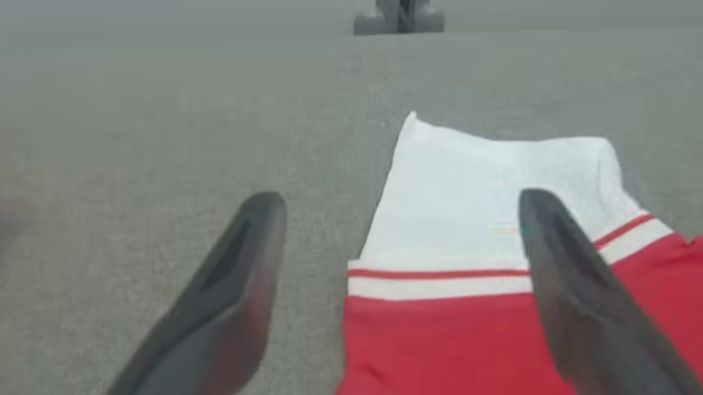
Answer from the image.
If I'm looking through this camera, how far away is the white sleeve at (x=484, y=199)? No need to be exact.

I'd say 29 cm.

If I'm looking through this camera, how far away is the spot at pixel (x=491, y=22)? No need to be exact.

I'd say 72 cm.

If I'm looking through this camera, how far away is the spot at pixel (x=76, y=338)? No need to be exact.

I'd say 24 cm.

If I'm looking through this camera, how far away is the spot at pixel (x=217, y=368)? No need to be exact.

I'd say 8 cm.

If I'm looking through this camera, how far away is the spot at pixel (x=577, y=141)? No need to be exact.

I'd say 32 cm.

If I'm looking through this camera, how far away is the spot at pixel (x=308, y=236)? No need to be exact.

I'd say 28 cm.

